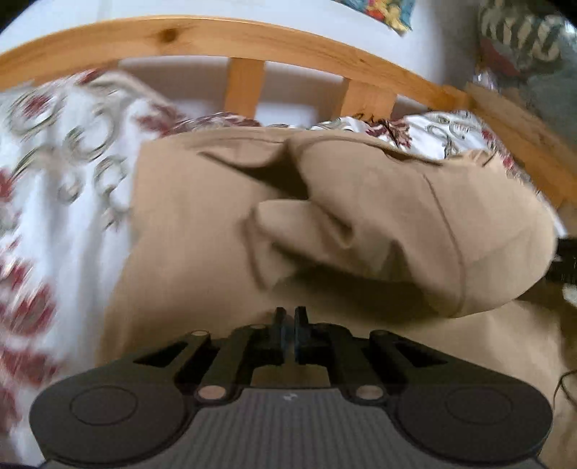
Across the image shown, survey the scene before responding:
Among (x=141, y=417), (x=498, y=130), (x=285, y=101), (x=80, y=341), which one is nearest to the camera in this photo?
(x=141, y=417)

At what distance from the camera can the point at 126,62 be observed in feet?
0.70

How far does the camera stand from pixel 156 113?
23.9 cm

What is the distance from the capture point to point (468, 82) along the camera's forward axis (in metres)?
0.48

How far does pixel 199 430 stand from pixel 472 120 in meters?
0.59

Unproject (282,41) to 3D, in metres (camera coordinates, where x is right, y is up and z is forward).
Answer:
(-0.012, 0.274, 0.275)

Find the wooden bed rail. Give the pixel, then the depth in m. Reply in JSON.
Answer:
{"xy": [202, 36], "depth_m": 0.230}

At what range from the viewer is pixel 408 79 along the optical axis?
39.2 centimetres

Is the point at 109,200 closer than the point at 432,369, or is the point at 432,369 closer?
the point at 432,369

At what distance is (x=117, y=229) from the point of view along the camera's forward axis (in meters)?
0.17

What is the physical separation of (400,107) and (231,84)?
13.20 inches

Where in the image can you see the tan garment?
[224,231]

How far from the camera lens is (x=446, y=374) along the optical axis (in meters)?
0.06

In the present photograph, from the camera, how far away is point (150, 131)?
0.23m

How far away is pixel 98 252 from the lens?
15.1 cm

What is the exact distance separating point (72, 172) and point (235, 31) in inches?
9.74

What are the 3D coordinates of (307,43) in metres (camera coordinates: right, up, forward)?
(0.023, 0.285, 0.289)

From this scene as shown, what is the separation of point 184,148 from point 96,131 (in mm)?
92

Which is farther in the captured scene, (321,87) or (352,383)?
(321,87)

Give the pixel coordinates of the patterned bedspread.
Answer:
(47,202)
